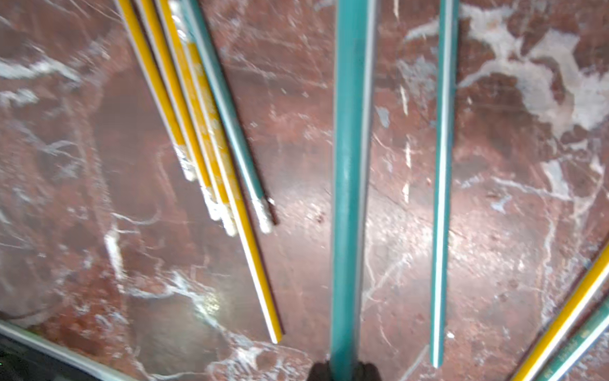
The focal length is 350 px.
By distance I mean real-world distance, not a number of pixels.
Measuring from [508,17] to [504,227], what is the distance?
0.274 ft

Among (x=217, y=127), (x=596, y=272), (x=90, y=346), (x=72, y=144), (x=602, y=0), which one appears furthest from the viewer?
(x=90, y=346)

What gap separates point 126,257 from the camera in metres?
0.267

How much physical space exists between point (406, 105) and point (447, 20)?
0.117ft

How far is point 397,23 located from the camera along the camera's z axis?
0.467ft

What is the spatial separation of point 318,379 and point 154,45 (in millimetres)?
175

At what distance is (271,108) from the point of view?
18.1 centimetres

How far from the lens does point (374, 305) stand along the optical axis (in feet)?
0.636

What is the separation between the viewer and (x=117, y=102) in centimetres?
22.3

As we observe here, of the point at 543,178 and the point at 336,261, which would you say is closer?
the point at 336,261

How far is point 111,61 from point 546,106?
0.227 meters

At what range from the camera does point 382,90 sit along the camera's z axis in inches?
6.06

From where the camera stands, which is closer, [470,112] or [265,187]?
[470,112]

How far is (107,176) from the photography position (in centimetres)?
24.7

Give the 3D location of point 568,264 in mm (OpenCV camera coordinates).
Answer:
(118, 31, 145)

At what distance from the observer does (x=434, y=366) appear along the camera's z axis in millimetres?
188

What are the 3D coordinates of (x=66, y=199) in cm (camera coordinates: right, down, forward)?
(-16.9, 0.5, 27.3)

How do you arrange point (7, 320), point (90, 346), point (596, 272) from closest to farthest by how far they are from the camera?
point (596, 272)
point (90, 346)
point (7, 320)

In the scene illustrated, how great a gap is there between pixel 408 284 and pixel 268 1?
0.147 meters

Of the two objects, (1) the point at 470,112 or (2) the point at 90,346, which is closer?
(1) the point at 470,112

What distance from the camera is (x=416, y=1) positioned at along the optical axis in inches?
5.38

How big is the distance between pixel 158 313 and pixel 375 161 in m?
0.201

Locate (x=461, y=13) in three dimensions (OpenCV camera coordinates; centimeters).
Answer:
(6.3, -6.6, 13.1)
